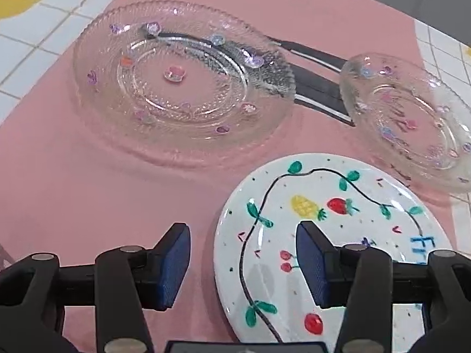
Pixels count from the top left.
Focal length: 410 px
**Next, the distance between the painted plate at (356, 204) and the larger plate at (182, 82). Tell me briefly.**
Best guess: 13.5 centimeters.

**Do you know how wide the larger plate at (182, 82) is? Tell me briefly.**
About 15.0 centimeters across.

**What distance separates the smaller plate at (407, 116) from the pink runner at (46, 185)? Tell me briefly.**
approx 26.8 centimeters

